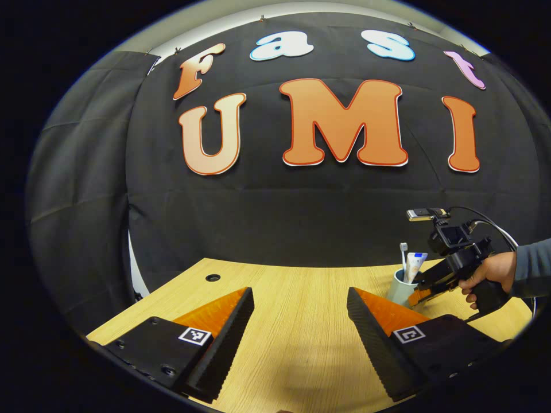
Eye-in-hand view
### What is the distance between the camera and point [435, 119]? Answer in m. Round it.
Roughly 0.36 m from the viewpoint.

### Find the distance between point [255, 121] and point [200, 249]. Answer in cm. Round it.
I'd say 66 cm.

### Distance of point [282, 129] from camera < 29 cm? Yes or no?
no

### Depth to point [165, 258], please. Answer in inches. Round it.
The depth is 32 in.

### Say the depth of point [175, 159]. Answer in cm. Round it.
70 cm or so.

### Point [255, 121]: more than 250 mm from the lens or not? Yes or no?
yes

